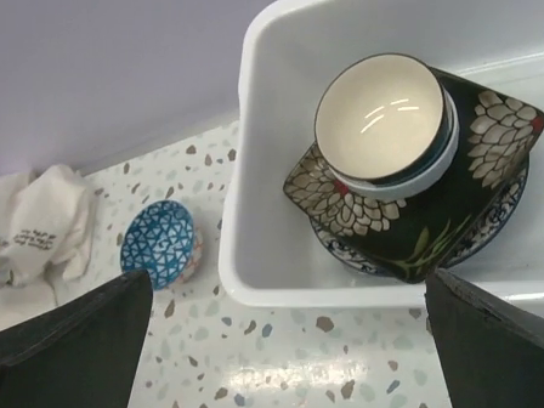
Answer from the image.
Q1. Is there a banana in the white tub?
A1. No, there is no banana in the tub.

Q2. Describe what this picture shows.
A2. A white tub holding stacked bowls and patterned plates sits on a speckled surface, with small blue-patterned dishware and a white cloth to its left and dark gripper fingers at the bottom edge.

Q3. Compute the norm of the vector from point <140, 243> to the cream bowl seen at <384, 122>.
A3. Around 0.376 meters.

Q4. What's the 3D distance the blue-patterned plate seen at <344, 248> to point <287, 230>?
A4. Around 0.064 meters.

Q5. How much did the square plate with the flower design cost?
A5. The photo can't tell us what the plate cost.

